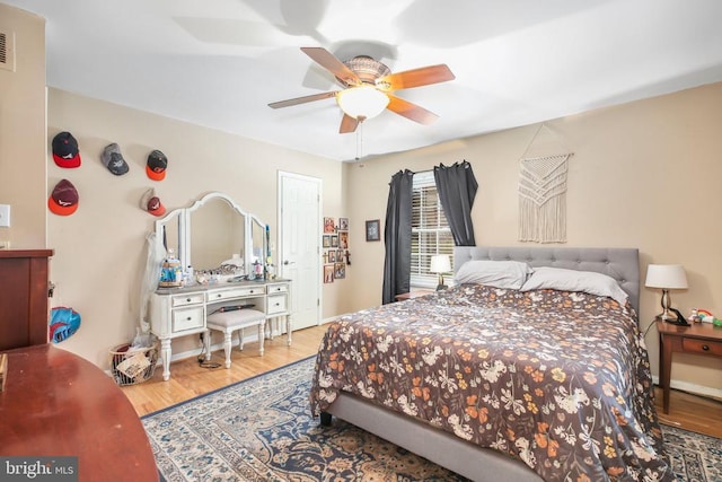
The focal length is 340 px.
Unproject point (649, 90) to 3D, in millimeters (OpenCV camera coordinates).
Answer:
(2396, -1247, 2811)

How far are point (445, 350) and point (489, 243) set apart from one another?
7.83 feet

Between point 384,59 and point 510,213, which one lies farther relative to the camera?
point 510,213

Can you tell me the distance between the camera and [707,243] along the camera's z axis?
2719 millimetres

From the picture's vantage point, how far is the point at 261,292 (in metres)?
3.79

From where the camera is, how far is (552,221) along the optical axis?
3.45 metres

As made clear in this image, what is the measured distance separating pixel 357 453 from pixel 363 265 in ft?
10.8

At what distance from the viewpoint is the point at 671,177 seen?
9.38 feet

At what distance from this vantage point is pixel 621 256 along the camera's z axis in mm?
3002

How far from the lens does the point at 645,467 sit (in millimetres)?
1395

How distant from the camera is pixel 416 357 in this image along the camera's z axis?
187 cm

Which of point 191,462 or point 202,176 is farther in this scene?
point 202,176

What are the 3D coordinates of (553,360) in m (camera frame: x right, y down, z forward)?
(0.88, 0.55, 1.54)

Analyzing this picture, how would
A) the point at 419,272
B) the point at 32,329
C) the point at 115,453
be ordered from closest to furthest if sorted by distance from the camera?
1. the point at 115,453
2. the point at 32,329
3. the point at 419,272

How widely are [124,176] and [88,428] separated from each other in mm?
3084

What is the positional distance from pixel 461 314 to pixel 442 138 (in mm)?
2343

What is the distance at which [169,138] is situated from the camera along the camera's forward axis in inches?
135

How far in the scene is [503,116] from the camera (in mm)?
3350

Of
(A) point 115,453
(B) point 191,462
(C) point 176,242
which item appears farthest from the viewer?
(C) point 176,242

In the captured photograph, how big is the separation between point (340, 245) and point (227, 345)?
2.37m

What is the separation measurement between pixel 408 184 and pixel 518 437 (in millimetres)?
3486

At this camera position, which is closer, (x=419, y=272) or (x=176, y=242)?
(x=176, y=242)

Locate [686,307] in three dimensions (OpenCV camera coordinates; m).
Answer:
(2.70, 0.55, 2.80)
